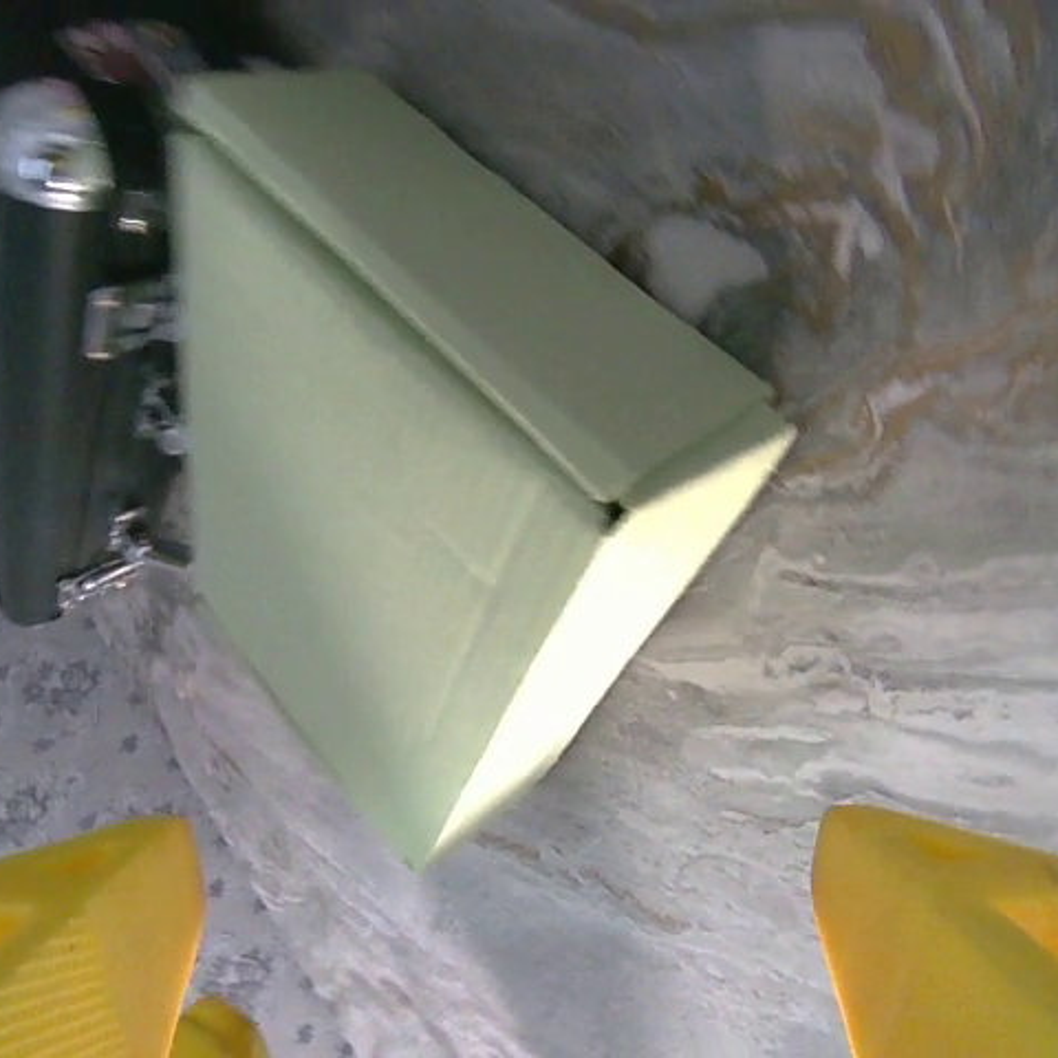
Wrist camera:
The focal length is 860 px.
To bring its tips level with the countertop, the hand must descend 7.8 centimeters.
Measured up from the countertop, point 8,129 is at 6.4 centimeters.
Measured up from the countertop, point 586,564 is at 4.5 centimeters.
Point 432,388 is 4.5 centimeters above the countertop.
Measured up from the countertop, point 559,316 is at 2.4 centimeters.
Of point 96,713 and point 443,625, point 443,625 is higher.
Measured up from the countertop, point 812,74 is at 0.0 centimeters.
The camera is 11.9 centimeters above the countertop.
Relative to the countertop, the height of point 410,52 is 0.0 centimeters.
